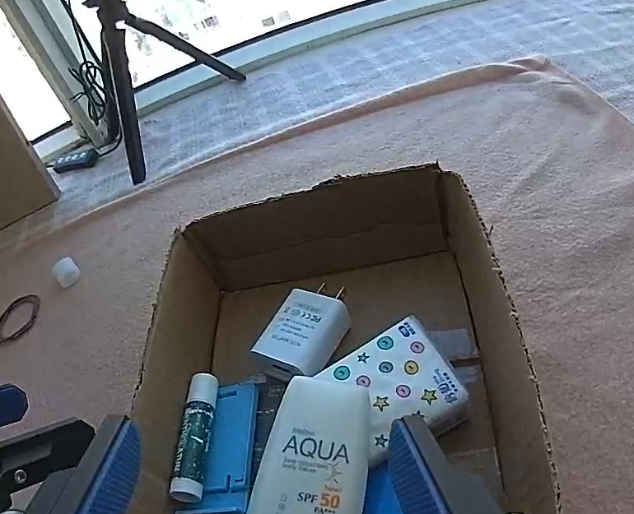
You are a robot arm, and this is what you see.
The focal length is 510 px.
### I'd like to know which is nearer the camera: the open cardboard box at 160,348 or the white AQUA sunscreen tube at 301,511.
The white AQUA sunscreen tube is closer.

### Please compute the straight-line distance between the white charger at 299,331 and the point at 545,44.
Estimated: 427 millimeters.

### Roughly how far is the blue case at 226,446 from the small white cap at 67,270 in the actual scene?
Estimated: 247 millimeters.

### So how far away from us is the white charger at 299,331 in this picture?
264 millimeters.

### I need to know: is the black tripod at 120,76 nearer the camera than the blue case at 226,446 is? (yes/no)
No.

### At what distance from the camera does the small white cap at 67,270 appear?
Roughly 400 millimeters.

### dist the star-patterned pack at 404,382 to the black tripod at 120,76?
Best guess: 403 millimeters.

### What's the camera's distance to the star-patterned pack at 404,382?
226 millimeters.

